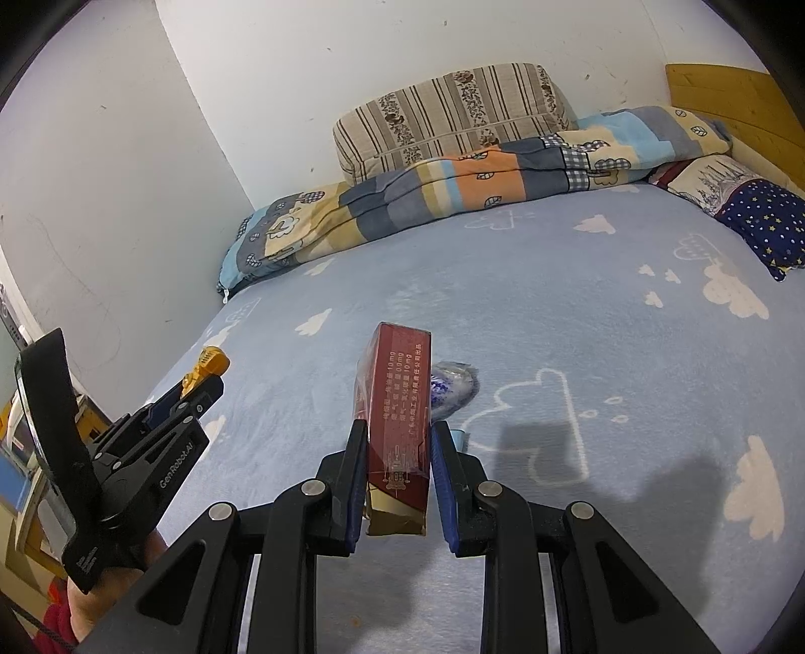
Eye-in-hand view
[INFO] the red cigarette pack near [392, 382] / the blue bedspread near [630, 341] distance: 28.7 centimeters
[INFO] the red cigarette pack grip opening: 2.3 centimeters
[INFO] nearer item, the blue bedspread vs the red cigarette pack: The red cigarette pack
